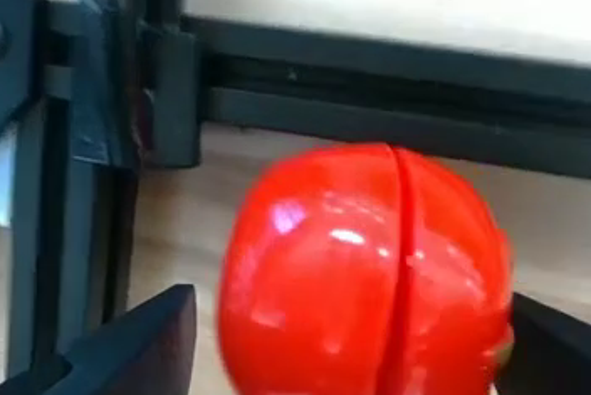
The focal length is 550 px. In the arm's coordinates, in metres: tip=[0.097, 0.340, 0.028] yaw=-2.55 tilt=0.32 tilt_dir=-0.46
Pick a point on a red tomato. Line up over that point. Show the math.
Red tomato: pixel (361, 301)
Going straight down, the gripper lands at: (340, 308)
Gap right in the picture ≈ 0.006 m
Gap up in the picture ≈ 0.008 m
Picture right, in the arm's axes = (cos(yaw), sin(yaw)) = (cos(-2.55), sin(-2.55)) = (-0.830, -0.558)
Picture up, in the arm's axes = (-sin(yaw), cos(yaw)) = (0.558, -0.830)
Move = gap right * picture right + gap up * picture up = 0.006 * (-0.830, -0.558) + 0.008 * (0.558, -0.830) = (-0.001, -0.010) m
Goal = tip + move = (0.097, 0.340) + (-0.001, -0.010) = (0.096, 0.330) m
Length of the move = sqrt((-0.001)^2 + (-0.010)^2) = 0.010 m
Already lined up (within 0.02 m)? 0.010 < 0.02, so yes
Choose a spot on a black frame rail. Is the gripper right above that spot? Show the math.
Black frame rail: pixel (454, 93)
Going straight down, the gripper lands at: (340, 308)
Gap right in the picture ≈ 0.022 m
Gap up in the picture ≈ 0.043 m
Picture right, in the arm's axes = (cos(yaw), sin(yaw)) = (cos(-2.55), sin(-2.55)) = (-0.830, -0.558)
Picture up, in the arm's axes = (-sin(yaw), cos(yaw)) = (0.558, -0.830)
Move = gap right * picture right + gap up * picture up = 0.022 * (-0.830, -0.558) + 0.043 * (0.558, -0.830) = (0.006, -0.048) m
Goal = tip + move = (0.097, 0.340) + (0.006, -0.048) = (0.103, 0.292) m
Length of the move = sqrt(0.006^2 + (-0.048)^2) = 0.048 m
Lined up (within 0.02 m)? 0.048 >= 0.02, so no
